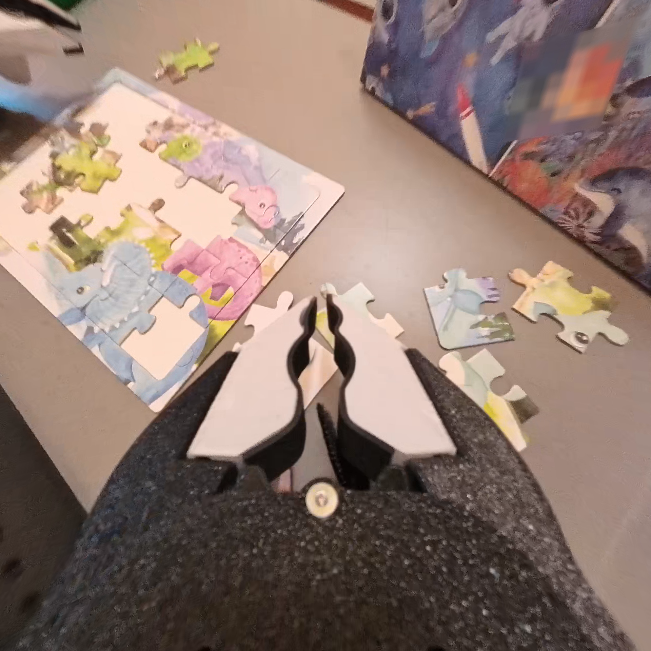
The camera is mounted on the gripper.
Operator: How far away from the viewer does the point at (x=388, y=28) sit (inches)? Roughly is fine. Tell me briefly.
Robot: Around 8 inches.
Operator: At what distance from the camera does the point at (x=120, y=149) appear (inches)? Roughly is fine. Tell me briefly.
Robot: I'd estimate 10 inches.
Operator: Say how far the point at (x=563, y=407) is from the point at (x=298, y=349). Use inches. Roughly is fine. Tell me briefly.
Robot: My estimate is 7 inches.
